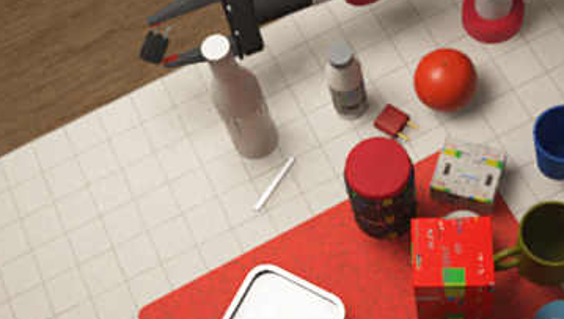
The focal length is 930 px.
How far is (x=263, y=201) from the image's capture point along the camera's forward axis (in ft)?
3.855

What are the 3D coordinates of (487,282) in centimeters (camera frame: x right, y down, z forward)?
(20.0, 11.9, 89.2)

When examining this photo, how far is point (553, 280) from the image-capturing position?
1053mm

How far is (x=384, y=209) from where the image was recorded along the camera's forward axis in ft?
3.400

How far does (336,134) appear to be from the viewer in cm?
120.6

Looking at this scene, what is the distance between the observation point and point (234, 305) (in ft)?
3.639

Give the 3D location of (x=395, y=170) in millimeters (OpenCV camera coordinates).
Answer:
(125, 12, 1018)

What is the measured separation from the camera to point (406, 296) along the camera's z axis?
43.32 inches

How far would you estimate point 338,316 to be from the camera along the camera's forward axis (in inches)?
43.33

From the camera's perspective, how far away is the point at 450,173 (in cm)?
111.6

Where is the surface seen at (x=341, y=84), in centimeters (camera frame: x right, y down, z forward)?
(7.3, -9.1, 112.5)

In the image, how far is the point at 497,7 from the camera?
117.0 centimetres
